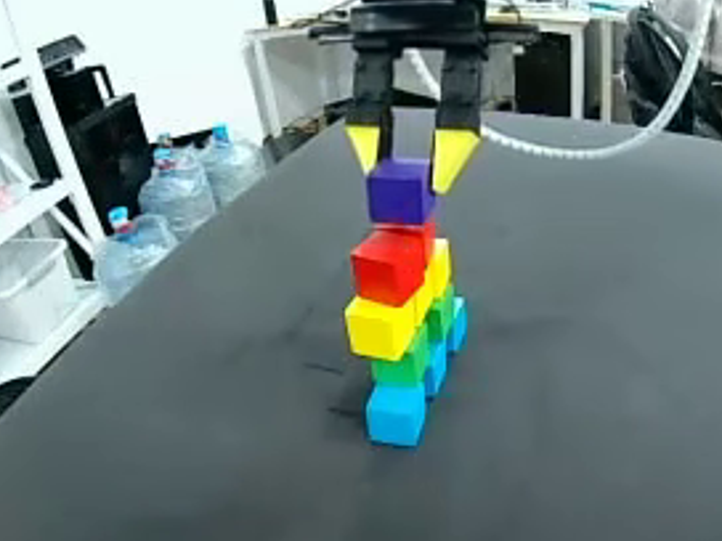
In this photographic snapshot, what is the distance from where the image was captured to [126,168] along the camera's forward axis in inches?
74.08

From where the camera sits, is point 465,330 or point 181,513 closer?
point 181,513

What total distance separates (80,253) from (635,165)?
1784 mm

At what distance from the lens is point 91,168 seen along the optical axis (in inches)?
67.75

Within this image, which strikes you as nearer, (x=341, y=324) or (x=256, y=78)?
(x=341, y=324)

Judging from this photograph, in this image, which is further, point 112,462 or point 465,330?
point 465,330

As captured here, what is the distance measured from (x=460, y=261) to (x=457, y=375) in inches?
6.12

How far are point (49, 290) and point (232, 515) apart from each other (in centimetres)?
159.4

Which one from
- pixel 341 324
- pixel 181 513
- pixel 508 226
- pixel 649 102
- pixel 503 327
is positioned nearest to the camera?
pixel 181 513

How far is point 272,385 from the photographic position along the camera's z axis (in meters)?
0.409

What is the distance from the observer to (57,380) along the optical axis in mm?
453

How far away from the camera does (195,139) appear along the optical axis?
225.5cm

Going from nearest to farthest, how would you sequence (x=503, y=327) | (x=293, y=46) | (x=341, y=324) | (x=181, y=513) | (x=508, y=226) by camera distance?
(x=181, y=513) < (x=503, y=327) < (x=341, y=324) < (x=508, y=226) < (x=293, y=46)

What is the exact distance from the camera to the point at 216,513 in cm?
31.4

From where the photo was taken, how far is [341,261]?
21.56 inches

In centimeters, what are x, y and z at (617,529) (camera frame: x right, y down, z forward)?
(14.7, 13.9, 26.6)

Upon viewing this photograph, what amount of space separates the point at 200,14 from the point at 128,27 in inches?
18.37

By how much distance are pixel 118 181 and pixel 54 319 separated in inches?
21.15

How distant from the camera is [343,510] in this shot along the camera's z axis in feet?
1.004

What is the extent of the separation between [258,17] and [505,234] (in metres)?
2.904

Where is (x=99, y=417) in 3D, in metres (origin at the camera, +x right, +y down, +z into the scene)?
(-0.211, 0.111, 0.403)

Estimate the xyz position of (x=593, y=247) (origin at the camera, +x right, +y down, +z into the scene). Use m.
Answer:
(0.225, -0.029, 0.514)

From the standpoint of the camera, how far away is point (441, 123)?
0.302m
